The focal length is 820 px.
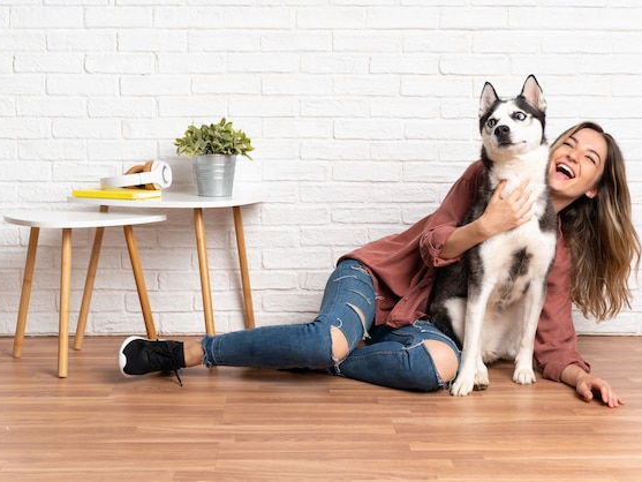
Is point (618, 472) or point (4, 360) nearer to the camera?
point (618, 472)

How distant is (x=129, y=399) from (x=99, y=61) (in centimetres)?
132

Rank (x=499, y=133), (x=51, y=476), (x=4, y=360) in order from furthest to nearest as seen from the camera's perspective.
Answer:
1. (x=4, y=360)
2. (x=499, y=133)
3. (x=51, y=476)

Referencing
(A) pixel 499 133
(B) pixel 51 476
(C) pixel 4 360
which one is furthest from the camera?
(C) pixel 4 360

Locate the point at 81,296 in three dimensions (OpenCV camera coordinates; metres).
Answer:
(-0.88, 0.21, 3.05)

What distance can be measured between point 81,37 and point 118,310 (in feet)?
3.25

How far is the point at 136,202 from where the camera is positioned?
2.59 m

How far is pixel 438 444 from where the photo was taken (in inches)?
73.2

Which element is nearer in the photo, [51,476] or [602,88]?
[51,476]

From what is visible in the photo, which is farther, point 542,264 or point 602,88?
point 602,88

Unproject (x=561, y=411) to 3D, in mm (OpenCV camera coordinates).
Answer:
(622, 439, 2120)

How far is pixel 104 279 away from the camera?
303 cm

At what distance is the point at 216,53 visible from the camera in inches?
116

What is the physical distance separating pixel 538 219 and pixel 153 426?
3.80ft

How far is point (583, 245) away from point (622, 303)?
59cm

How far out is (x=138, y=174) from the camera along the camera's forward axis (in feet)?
8.79

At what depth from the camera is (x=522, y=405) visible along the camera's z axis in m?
2.17

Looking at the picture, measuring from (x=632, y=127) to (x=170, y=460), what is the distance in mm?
2091

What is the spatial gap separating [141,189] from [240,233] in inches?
15.3

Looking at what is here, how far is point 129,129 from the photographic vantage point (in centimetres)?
297

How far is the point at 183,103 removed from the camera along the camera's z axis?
296 cm

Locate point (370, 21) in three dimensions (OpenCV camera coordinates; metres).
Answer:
(0.18, -0.78, 2.92)

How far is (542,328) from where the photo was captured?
98.7 inches
